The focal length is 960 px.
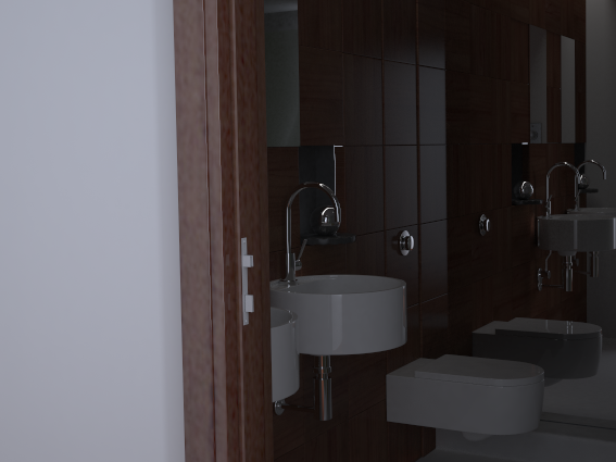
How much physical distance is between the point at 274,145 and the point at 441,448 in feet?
5.82

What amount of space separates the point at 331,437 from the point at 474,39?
5.82ft

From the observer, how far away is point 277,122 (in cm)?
291

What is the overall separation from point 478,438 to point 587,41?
1.59 metres

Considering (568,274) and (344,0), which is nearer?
(344,0)

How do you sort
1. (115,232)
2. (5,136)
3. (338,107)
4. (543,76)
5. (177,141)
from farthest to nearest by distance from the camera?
(543,76) → (338,107) → (5,136) → (115,232) → (177,141)

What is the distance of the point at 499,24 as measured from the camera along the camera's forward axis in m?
3.96

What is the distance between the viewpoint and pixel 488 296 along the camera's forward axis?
13.4ft

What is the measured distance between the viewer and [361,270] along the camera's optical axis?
3.45 metres

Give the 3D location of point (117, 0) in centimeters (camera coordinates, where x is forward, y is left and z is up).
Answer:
(160, 32, 39)

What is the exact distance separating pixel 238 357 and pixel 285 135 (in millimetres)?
1521

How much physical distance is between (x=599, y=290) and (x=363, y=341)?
1.57m

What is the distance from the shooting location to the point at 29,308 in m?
1.75

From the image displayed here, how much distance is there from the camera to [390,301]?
8.81 feet

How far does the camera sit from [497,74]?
3978 mm

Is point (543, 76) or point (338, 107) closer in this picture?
point (338, 107)

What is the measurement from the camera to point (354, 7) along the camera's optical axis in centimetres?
335

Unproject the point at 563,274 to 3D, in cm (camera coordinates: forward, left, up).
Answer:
(391, -103, -17)

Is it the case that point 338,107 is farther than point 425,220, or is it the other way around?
point 425,220

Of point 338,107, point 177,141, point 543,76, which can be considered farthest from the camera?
point 543,76

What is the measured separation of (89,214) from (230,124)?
13.6 inches

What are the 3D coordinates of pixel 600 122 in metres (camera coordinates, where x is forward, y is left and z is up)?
(3.79, -1.15, 0.43)

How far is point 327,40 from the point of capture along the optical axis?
3.19 m
